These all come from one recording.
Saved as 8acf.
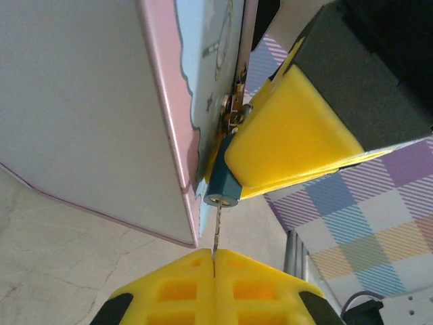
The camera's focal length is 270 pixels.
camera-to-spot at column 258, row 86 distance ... 0.61 m
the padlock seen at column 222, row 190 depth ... 0.09 m
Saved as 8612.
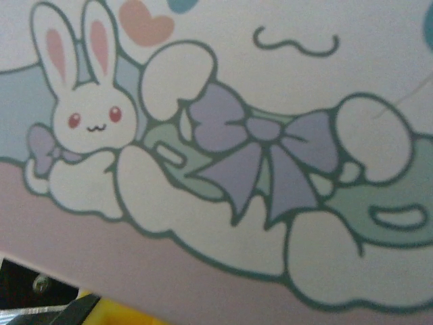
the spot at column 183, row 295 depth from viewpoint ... 0.05 m
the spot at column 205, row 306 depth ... 0.05 m
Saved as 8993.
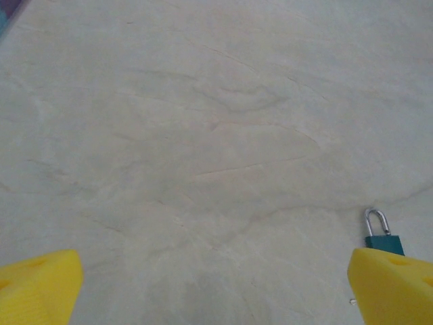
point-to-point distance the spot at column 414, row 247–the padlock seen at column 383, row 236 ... 0.03 m
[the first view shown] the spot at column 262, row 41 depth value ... 0.58 m
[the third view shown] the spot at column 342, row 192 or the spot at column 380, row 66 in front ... the spot at column 342, row 192
